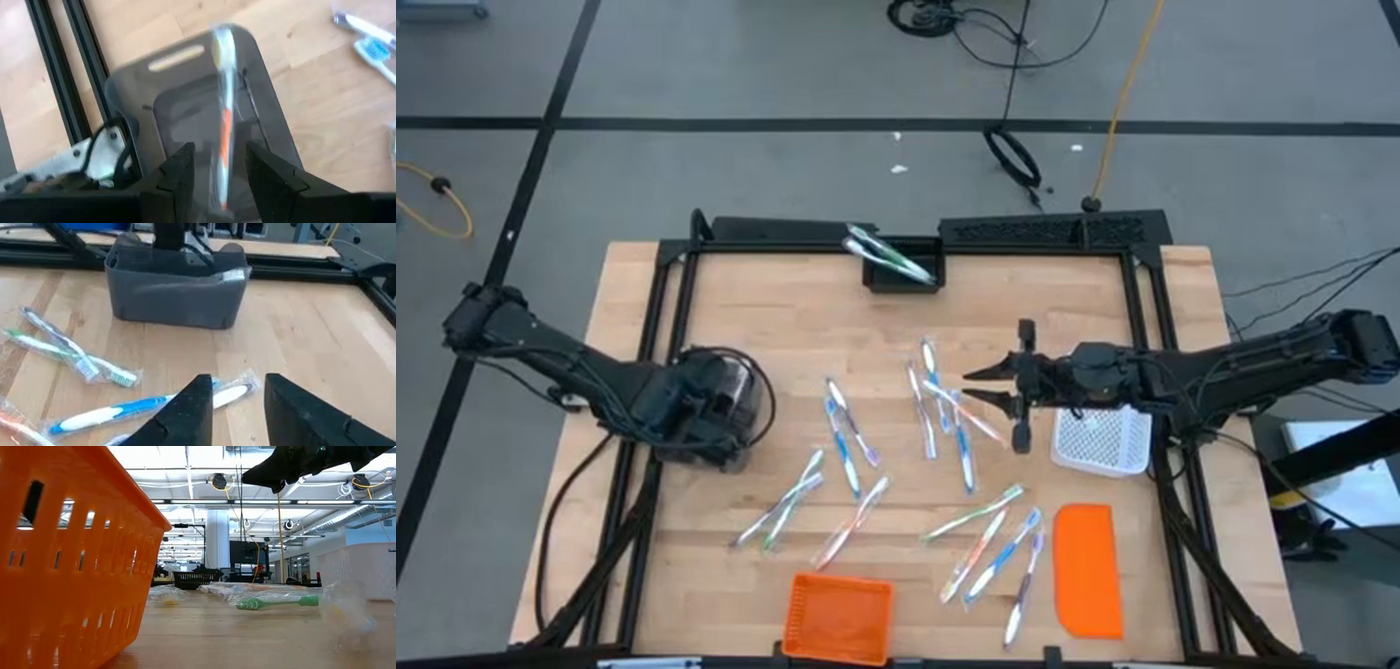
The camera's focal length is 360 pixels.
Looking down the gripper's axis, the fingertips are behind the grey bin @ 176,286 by 37.0 centimetres.
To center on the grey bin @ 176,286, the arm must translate left.
